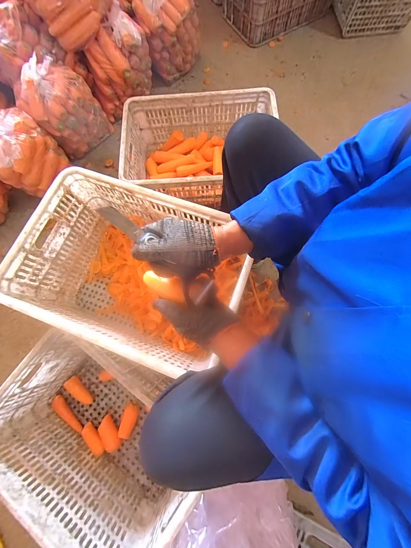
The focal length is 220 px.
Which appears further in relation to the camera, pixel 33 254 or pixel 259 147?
pixel 33 254

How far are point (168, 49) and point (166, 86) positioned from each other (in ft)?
0.524

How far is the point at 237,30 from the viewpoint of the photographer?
4.044ft

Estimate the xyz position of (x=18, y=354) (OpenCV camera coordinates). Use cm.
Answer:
(-68.5, 29.2, 80.9)

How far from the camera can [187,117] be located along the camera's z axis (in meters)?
0.835

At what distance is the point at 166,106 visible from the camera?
2.594 ft

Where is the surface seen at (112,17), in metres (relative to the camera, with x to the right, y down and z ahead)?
(-0.363, -1.007, 0.841)

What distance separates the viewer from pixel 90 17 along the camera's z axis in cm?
81.9

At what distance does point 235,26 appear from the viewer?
1245mm

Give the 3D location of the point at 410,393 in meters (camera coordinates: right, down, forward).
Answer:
(0.146, 0.085, 0.155)

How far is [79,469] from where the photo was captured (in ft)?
2.142

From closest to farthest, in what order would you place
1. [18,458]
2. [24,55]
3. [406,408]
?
[406,408]
[18,458]
[24,55]

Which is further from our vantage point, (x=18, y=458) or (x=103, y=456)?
(x=103, y=456)

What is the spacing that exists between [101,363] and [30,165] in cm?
77.0

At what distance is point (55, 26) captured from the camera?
829 millimetres

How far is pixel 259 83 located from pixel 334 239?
1309mm

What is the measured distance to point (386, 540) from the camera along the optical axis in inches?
7.97

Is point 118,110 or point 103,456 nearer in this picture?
point 103,456

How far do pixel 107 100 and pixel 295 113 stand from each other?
88.8 cm

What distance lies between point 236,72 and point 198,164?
0.719 meters

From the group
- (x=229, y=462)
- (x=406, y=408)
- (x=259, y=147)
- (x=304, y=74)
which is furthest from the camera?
(x=304, y=74)

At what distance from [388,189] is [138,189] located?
1.898 ft

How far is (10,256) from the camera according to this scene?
0.581 meters
